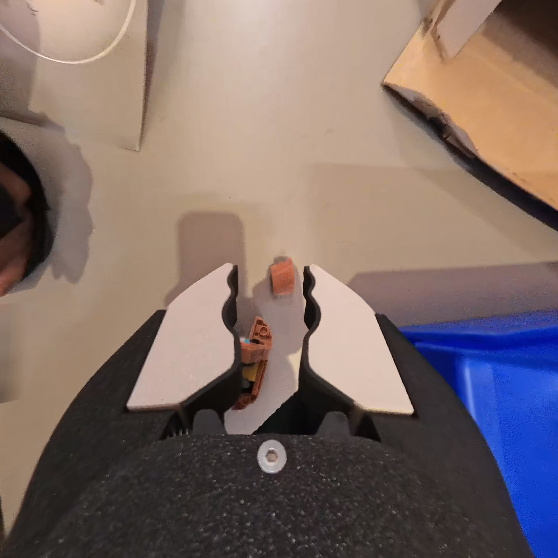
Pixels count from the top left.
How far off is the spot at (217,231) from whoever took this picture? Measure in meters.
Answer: around 0.192 meters
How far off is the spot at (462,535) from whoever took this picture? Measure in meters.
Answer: around 0.041 meters
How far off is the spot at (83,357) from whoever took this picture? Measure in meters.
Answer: around 0.175 meters
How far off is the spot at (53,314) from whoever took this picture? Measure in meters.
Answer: around 0.175 meters
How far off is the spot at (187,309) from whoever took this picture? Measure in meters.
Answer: around 0.092 meters
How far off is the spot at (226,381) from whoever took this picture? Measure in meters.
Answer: around 0.069 meters
